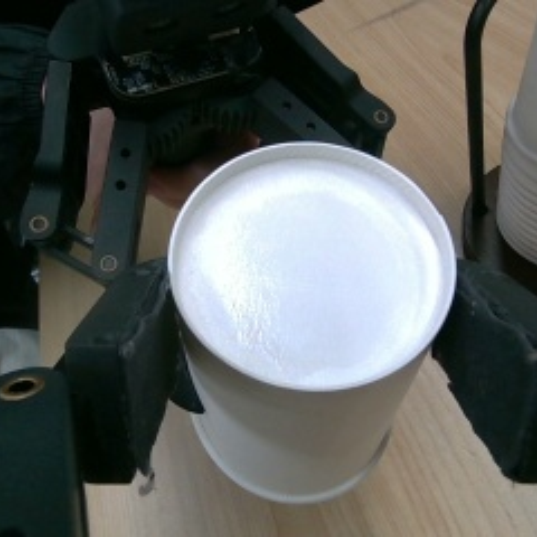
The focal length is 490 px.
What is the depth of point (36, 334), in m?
0.349
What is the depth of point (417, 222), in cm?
9.3
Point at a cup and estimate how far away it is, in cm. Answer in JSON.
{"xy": [312, 258], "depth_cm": 9.1}
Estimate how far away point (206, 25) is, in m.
0.147
